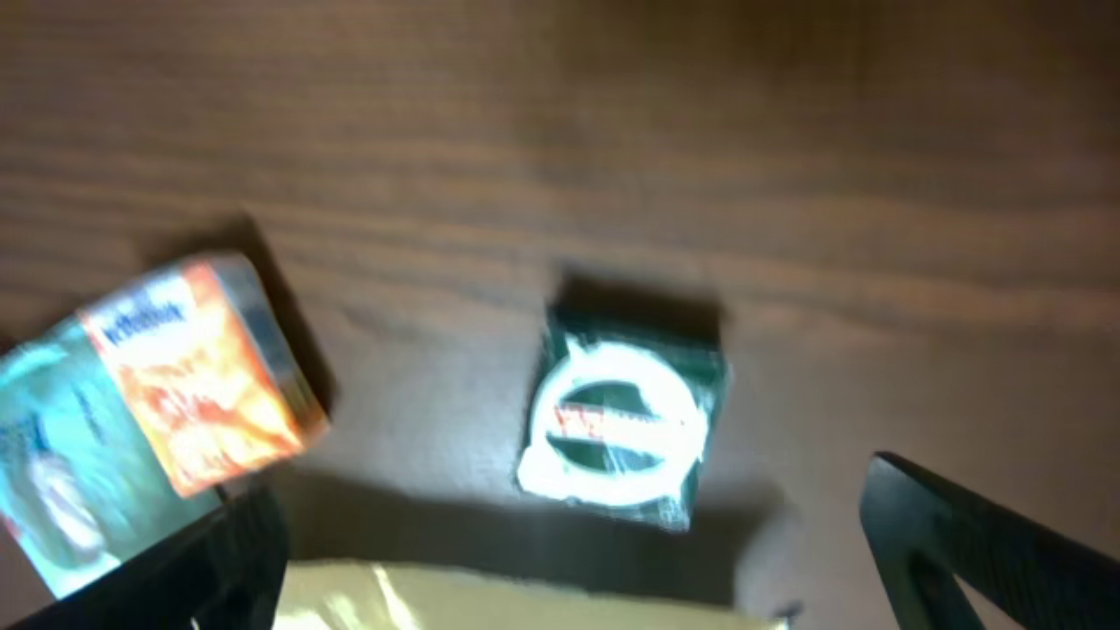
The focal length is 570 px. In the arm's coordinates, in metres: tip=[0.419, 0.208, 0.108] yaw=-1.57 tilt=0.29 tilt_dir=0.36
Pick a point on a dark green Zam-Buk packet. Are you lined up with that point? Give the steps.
Dark green Zam-Buk packet: at (632, 387)
Spot straight below the gripper: (585, 380)
Gap right in the picture ≈ 0.015 m
Gap up in the picture ≈ -0.001 m
Picture right, in the arm's axes = (cos(yaw), sin(yaw)) = (cos(-1.57), sin(-1.57)) = (0.001, -1.000)
Picture up, in the arm's axes = (-sin(yaw), cos(yaw)) = (1.000, 0.001)
Move = gap right · picture right + gap up · picture up = 0.015 · (0.001, -1.000) + (-0.001) · (1.000, 0.001) = (-0.001, -0.015) m
New position = tip + move = (0.419, 0.208) + (-0.001, -0.015) = (0.418, 0.193) m
Length of the move = √((-0.001)² + (-0.015)²) = 0.015 m
Lined up (within 0.02 m)? 0.015 < 0.02, so yes
